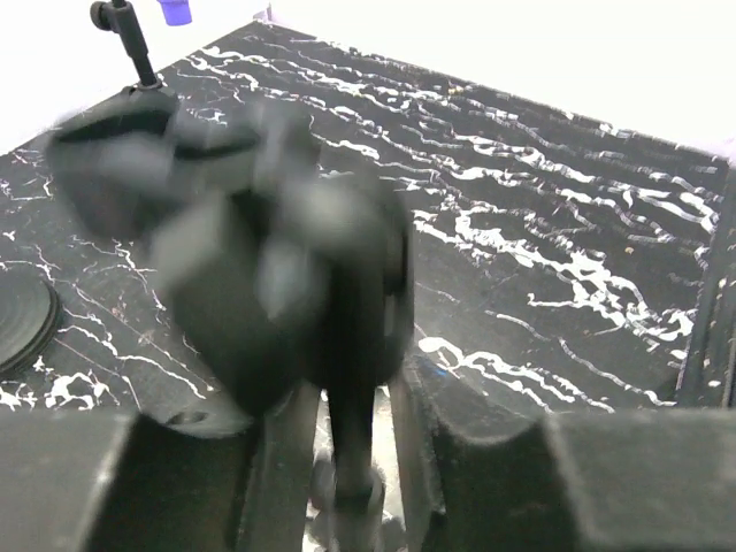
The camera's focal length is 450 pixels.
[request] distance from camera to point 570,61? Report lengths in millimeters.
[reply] 544 mm
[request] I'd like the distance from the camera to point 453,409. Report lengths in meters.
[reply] 0.079 m
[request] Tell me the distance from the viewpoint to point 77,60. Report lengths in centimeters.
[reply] 54.7 cm
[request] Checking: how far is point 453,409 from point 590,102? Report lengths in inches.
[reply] 23.7 in
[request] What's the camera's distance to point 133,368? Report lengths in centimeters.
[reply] 34.4 cm
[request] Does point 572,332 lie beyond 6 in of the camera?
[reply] yes
